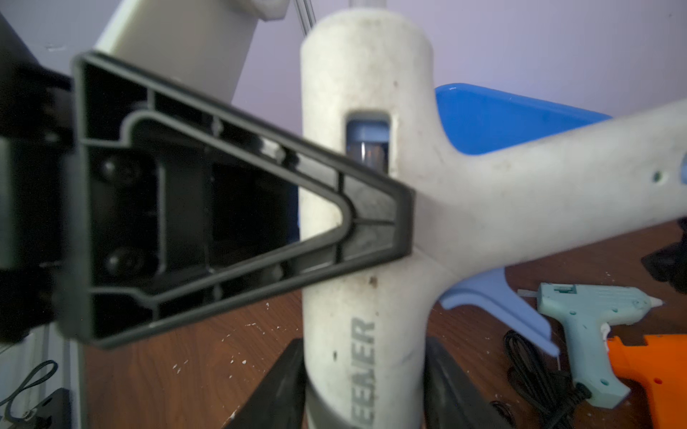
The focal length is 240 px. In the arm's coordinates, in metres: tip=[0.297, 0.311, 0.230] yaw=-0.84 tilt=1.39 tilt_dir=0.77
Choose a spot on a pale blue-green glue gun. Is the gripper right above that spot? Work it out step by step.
Pale blue-green glue gun: at (588, 307)
Going straight down, the gripper lands at: (367, 354)
Gap right in the image ≈ 0.202 m
Gap up in the image ≈ 0.101 m
Image right, in the arm's axes = (cos(yaw), sin(yaw)) = (cos(-0.84), sin(-0.84)) = (0.667, -0.745)
Image up, in the arm's axes = (-sin(yaw), cos(yaw)) = (0.745, 0.667)
Move = gap right × image right + gap up × image up = 0.202 × (0.667, -0.745) + 0.101 × (0.745, 0.667) = (0.210, -0.083) m
New position = tip + move = (0.297, 0.311) + (0.210, -0.083) = (0.507, 0.228) m
Distance to move = √(0.210² + (-0.083)²) = 0.226 m
Lined up (within 0.02 m)? 0.226 ≥ 0.02, so no
